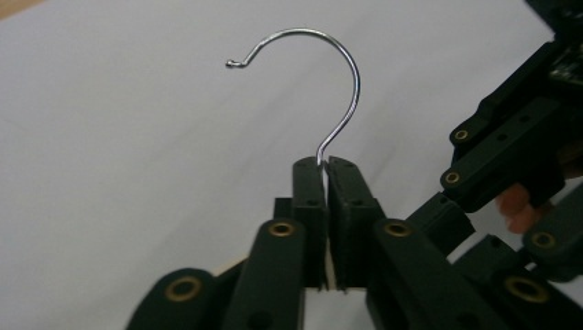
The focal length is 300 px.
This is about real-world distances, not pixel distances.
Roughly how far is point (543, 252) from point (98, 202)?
0.210 metres

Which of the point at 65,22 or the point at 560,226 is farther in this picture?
the point at 65,22

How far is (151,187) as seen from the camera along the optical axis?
7.24 inches

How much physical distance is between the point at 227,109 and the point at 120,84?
8.9 cm

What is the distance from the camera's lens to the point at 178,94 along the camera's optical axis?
0.743ft

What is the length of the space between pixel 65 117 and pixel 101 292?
5.21 inches

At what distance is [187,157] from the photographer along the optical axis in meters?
0.196

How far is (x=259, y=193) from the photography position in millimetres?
184

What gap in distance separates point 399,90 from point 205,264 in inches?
7.41

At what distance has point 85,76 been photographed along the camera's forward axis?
234 millimetres

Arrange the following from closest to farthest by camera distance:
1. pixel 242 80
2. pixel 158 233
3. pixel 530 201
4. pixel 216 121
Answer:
pixel 530 201 < pixel 158 233 < pixel 216 121 < pixel 242 80

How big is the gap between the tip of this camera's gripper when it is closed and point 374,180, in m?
0.088

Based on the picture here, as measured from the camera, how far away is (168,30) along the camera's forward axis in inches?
10.51

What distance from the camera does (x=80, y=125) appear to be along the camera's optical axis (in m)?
0.208

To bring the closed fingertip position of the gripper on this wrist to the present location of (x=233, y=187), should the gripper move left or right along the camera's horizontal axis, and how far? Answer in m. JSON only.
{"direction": "left", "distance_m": 0.046}

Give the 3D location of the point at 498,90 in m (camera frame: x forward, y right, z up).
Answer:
(0.128, 0.089, 0.032)

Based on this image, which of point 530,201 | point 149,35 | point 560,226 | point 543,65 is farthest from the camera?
point 149,35

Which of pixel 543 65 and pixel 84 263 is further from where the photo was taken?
pixel 84 263

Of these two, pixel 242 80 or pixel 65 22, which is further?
pixel 65 22

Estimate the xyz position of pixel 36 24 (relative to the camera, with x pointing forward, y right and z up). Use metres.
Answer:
(0.266, -0.229, 0.127)

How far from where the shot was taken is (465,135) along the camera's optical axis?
0.431 ft

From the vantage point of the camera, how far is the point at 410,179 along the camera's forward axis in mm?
191

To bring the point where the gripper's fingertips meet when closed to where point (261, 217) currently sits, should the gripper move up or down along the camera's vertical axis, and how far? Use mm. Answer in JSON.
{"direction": "down", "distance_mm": 23}

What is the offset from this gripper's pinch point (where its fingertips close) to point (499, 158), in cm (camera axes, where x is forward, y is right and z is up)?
(0.3, 7.2, 1.0)

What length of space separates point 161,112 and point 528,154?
0.216 meters

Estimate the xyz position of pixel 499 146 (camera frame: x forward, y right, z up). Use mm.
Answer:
(117, 82, 7)

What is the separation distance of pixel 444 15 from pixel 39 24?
1.238 ft
